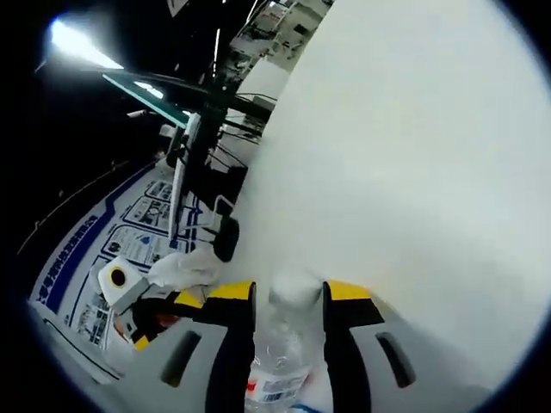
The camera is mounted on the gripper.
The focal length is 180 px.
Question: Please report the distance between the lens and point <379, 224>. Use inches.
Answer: 4.1 inches

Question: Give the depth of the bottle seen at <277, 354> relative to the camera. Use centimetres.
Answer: 14.4 centimetres

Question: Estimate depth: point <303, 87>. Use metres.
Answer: 0.262 metres

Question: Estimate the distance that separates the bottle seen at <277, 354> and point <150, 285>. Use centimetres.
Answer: 20.5 centimetres

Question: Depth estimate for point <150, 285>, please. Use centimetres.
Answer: 19.4 centimetres

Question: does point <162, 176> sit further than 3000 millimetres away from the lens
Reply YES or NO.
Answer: YES

